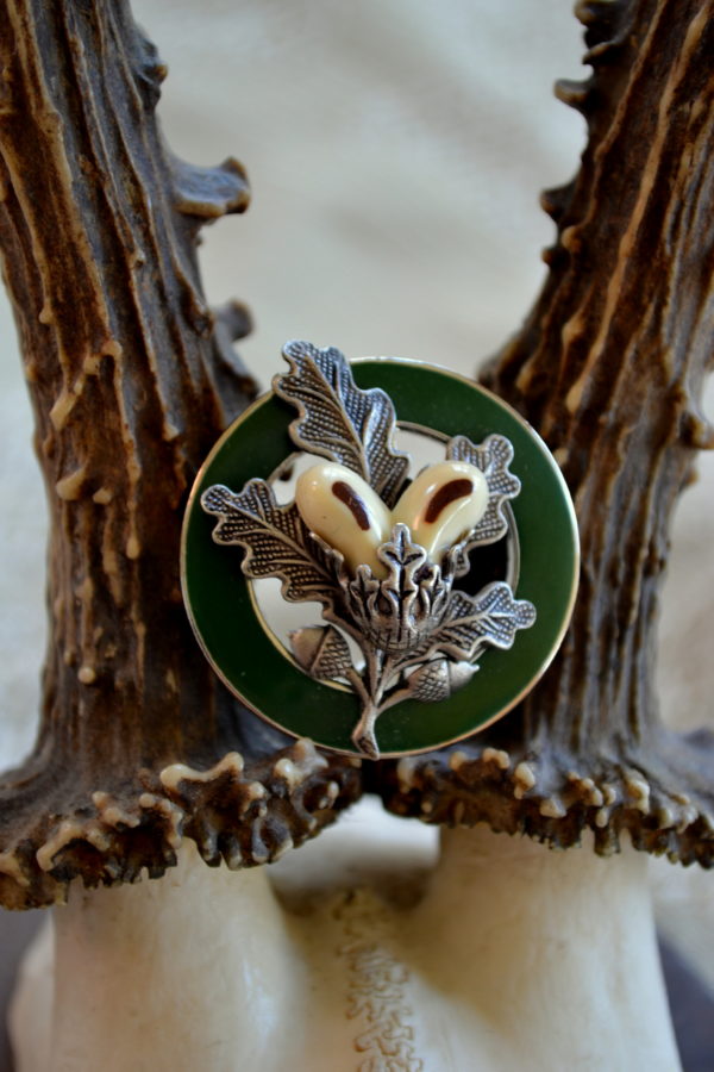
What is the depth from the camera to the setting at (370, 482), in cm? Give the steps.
Edge pixels: (291, 343), (507, 651)
True size across the line of sight ≈ 3.7 cm
Apparent size = √((507 − 291)² + (651 − 343)²) = 376 px
Focal length ≈ 2140 px
Depth = focal length × true size / apparent size = 2140 × 3.7 / 376 = 21.1 cm
